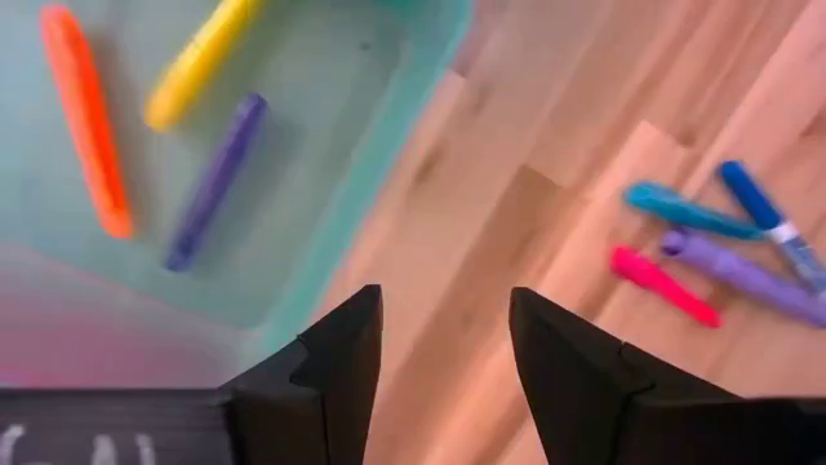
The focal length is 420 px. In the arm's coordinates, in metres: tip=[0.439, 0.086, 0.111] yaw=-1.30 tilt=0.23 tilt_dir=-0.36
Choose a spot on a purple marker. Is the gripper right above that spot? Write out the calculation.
Purple marker: pixel (212, 181)
Spot straight below the gripper: (410, 244)
Gap right in the image ~ -0.087 m
Gap up in the image ~ 0.031 m
Image right, in the arm's axes = (cos(yaw), sin(yaw)) = (cos(-1.30), sin(-1.30)) = (0.267, -0.964)
Image up, in the arm's axes = (-sin(yaw), cos(yaw)) = (0.964, 0.267)
Move = gap right * image right + gap up * image up = -0.087 * (0.267, -0.964) + 0.031 * (0.964, 0.267) = (0.007, 0.092) m
Target = tip + move = (0.439, 0.086) + (0.007, 0.092) = (0.446, 0.178) m
Distance to move = sqrt(0.007**2 + 0.092**2) = 0.092 m
Lined up (within 0.02 m)? 0.092 >= 0.02, so no
